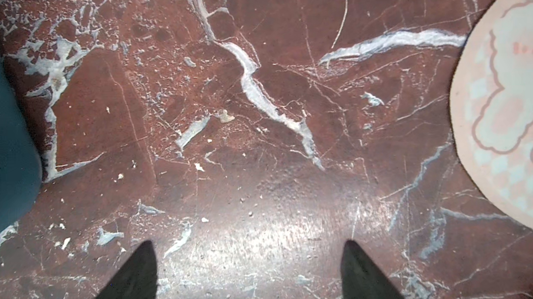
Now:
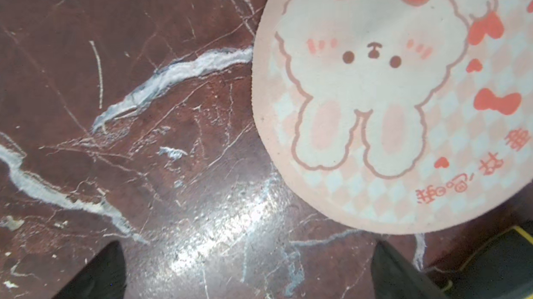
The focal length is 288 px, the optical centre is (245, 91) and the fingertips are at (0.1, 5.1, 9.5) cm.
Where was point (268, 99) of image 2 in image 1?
[467, 79]
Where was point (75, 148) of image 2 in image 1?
[299, 72]
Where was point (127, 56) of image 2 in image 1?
[368, 15]
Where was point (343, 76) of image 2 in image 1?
out of view
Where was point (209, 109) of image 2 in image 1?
[414, 74]
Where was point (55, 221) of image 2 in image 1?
[258, 125]
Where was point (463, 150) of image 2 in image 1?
out of view
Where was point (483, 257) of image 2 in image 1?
out of view
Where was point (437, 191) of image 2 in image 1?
out of view
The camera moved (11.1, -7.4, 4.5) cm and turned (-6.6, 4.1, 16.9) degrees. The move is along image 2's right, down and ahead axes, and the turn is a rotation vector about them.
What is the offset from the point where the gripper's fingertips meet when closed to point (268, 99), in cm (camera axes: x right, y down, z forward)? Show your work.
Same point in image 1: (467, 79)
Lens distortion: small
With the camera's turn undone = (467, 79) rotated by (6.6, -4.1, -16.9) degrees = (424, -12)
Parallax in x = 424 - 268 = 156 px
Pixels from centre = 424 - 245 = 179 px
Depth = (focal length * move right - pixels from centre * move ahead) / parallax = (288 * 11.1 - 179 * 4.5) / 156 = (3196.8 - 805.5) / 156 = 2391.3 / 156 = 15.3 cm
Right of the camera = (x - centre x) * depth / focal length = (268 - 245) * 15.3 / 288 = 1.2 cm
Down from the camera = (y - centre y) * depth / focal length = (99 - 91) * 15.3 / 288 = 0.4 cm
Offset = (right, down, depth) - fingertips = (1.2, 0.4, 15.3) - (0.1, 5.1, 9.5) = (1.1, -4.7, 5.8) cm
If I closed now, would that point be between the fingertips? no
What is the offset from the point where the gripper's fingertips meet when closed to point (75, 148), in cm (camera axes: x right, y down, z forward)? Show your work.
Same point in image 1: (299, 72)
Lens distortion: small
With the camera's turn undone = (299, 72) rotated by (6.6, -4.1, -16.9) degrees = (266, 27)
Parallax in x = 266 - 75 = 191 px
Pixels from centre = 266 - 245 = 21 px
Depth = (focal length * move right - pixels from centre * move ahead) / parallax = (288 * 11.1 - 21 * 4.5) / 191 = (3196.8 - 94.5) / 191 = 3102.3 / 191 = 16.2 cm
Right of the camera ≈ -9.6 cm
Down from the camera ≈ 3.0 cm
Offset = (right, down, depth) - fingertips = (-9.6, 3.0, 16.2) - (0.1, 5.1, 9.5) = (-9.7, -2.1, 6.7) cm
If I closed now, would that point be between the fingertips? no
